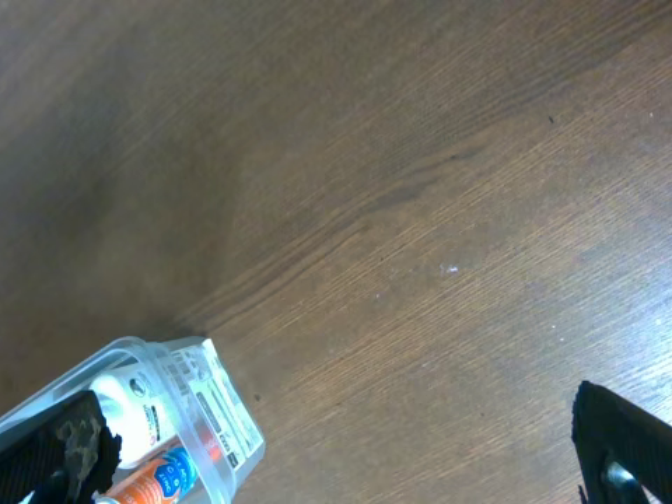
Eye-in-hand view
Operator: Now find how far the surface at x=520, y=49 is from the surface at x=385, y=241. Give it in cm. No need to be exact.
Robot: Around 17 cm.
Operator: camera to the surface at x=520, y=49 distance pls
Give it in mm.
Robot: It's about 327 mm away.
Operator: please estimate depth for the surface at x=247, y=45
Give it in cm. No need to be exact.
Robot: Somewhere near 38 cm.
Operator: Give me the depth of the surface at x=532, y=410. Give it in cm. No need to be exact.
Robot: 32 cm, roughly.
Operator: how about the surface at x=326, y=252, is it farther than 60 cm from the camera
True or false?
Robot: false
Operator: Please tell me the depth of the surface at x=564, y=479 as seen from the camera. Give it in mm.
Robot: About 314 mm.
